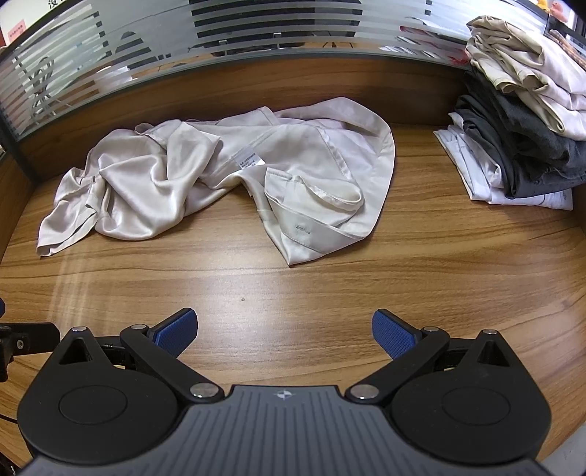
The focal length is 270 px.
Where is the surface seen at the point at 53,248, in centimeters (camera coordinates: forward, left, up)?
(36.6, 41.8, -0.6)

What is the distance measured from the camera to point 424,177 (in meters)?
0.39

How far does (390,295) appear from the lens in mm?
289

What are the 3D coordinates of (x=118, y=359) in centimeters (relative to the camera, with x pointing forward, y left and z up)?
(7.6, 5.7, -4.0)

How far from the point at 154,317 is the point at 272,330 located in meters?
0.14

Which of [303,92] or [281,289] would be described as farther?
[303,92]

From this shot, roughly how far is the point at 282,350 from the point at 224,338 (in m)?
0.06

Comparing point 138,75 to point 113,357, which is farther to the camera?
point 138,75

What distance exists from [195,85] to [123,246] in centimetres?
29.6

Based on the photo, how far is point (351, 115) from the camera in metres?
0.41

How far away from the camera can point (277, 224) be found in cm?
35.0

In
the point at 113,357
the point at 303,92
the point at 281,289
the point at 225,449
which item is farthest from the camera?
the point at 303,92

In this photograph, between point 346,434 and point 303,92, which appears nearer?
point 346,434

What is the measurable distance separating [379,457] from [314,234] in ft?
0.96

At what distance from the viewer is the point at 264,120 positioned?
0.42 meters

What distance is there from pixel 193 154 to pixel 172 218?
0.350ft

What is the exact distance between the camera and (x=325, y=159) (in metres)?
0.39

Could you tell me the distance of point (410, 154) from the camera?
1.360ft

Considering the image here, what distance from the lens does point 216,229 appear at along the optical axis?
35.9 cm

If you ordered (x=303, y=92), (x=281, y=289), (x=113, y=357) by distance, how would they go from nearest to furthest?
(x=113, y=357) < (x=281, y=289) < (x=303, y=92)

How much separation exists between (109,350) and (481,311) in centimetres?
36.1

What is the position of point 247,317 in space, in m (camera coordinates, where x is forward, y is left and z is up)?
(0.289, 0.040, -0.079)

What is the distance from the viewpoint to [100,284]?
1.063 ft
